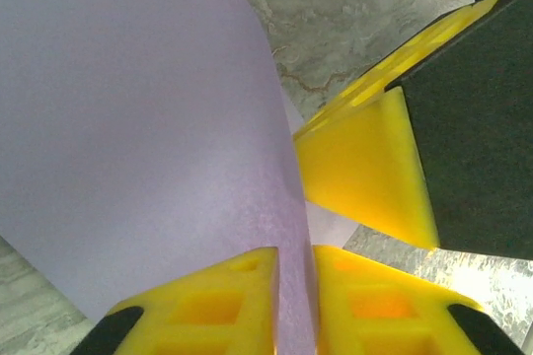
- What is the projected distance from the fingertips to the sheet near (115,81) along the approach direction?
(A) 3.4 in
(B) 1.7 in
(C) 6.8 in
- (B) 1.7 in
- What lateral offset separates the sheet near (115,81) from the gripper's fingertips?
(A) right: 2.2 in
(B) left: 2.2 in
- (B) left: 2.2 in
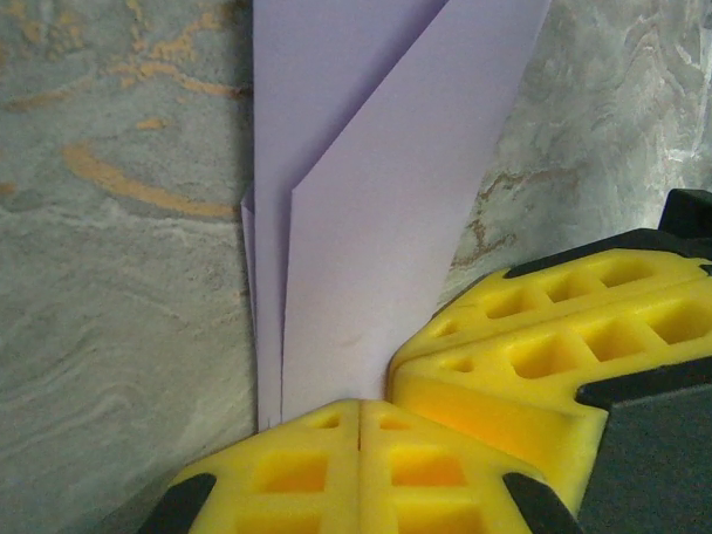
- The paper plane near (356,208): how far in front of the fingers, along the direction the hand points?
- 0.3 in
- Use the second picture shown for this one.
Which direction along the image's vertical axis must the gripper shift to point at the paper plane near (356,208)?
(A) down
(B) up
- (B) up
